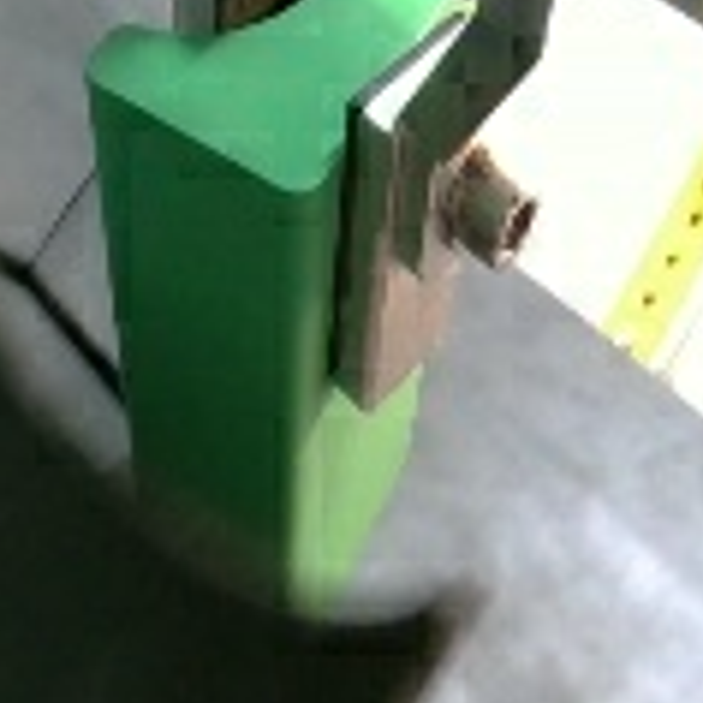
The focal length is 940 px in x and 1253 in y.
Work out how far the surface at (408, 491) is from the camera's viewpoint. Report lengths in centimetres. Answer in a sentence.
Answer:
It's roughly 38.5 cm from the lens.
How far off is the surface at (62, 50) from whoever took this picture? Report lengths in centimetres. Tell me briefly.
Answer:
Somewhere near 49.0 cm.
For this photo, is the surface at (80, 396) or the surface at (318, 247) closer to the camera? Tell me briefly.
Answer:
Going with the surface at (318, 247).
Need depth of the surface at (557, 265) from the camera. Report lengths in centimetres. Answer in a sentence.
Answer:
It's 59.3 cm away.
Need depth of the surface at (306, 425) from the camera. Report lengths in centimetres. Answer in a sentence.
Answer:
It's roughly 14.0 cm from the lens.
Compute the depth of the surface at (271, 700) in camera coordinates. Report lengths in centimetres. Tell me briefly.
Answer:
Depth: 9.7 cm.
